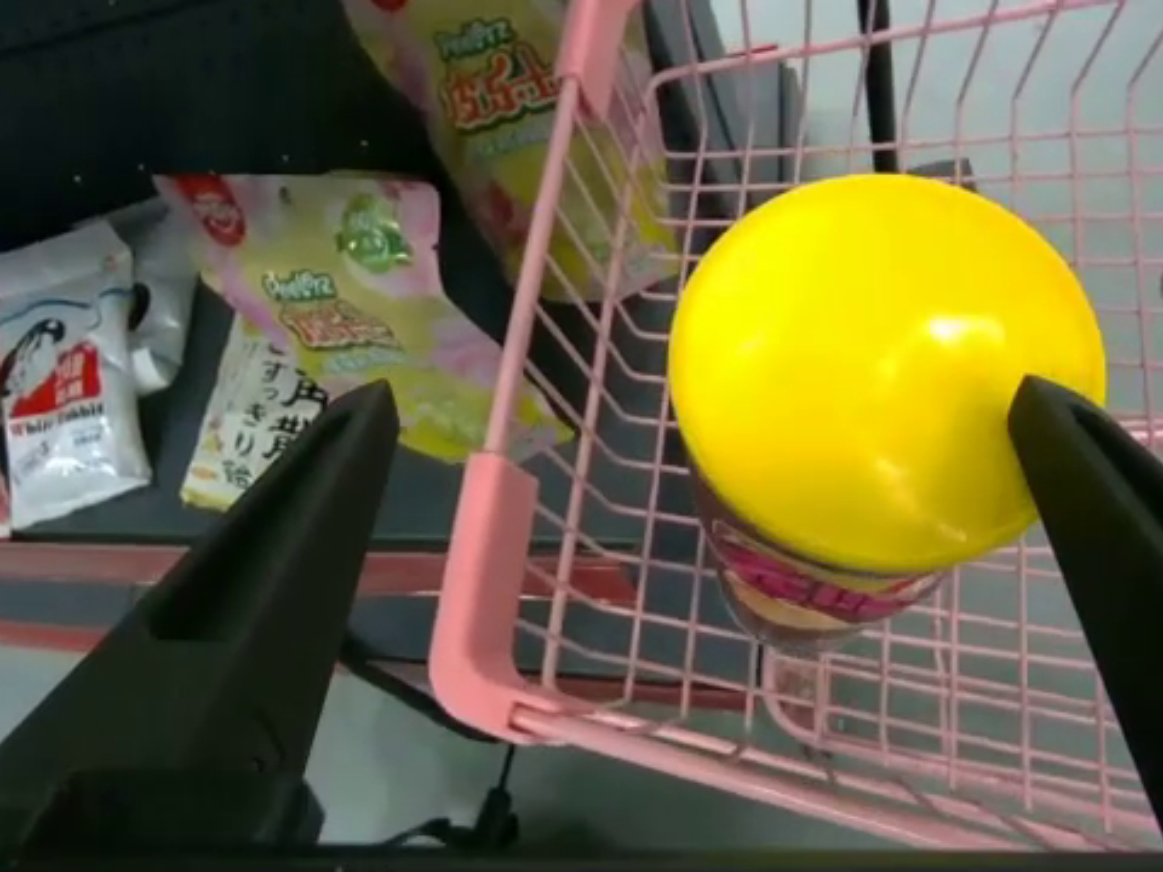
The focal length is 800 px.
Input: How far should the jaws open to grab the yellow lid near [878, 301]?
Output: Approximately 5.6cm.
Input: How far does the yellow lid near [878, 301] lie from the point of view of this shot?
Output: About 11.8cm.
